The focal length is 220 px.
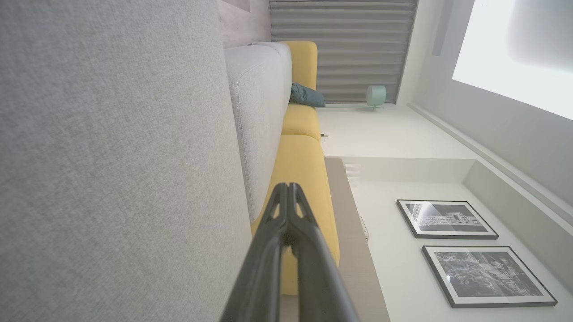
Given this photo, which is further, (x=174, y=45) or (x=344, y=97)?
(x=344, y=97)

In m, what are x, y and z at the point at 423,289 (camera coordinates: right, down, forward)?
(0.796, 0.695, 1.240)

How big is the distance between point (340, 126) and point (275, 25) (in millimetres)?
1903

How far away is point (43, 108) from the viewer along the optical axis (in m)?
0.103

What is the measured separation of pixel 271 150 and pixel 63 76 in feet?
2.717

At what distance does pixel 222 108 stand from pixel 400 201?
6.396 ft

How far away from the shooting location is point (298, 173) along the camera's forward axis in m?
1.259

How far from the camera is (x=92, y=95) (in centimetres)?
12.8

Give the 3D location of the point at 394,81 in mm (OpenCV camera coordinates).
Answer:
(1794, -1481, 3586)

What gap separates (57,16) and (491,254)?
210.7cm

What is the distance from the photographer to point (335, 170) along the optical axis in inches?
74.49

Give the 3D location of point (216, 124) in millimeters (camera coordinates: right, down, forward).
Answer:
(-100, -66, 315)

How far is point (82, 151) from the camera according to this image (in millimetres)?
123

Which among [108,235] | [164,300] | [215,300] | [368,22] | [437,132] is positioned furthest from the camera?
[368,22]

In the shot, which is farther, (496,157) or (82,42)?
(496,157)

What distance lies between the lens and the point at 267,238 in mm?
72

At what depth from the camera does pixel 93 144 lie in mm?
130

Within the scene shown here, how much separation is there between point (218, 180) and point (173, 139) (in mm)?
115

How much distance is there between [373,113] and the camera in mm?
3295

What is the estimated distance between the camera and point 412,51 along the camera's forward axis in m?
3.271

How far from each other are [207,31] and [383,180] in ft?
7.308

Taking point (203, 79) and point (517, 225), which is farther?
point (517, 225)

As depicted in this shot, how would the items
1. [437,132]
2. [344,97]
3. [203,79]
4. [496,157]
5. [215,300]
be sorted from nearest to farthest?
1. [203,79]
2. [215,300]
3. [496,157]
4. [437,132]
5. [344,97]
